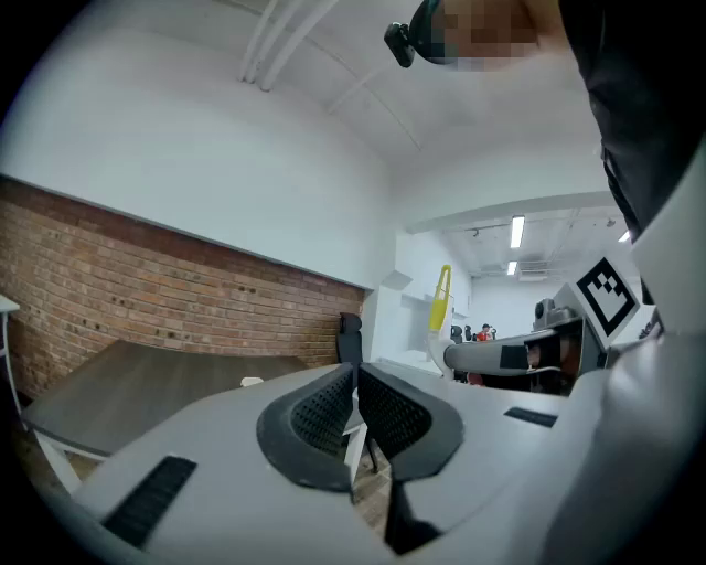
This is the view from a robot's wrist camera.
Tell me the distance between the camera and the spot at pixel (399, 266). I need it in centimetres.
157 cm.

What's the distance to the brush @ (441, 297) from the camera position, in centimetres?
18 cm.

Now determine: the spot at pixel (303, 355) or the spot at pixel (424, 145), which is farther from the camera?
The spot at pixel (424, 145).

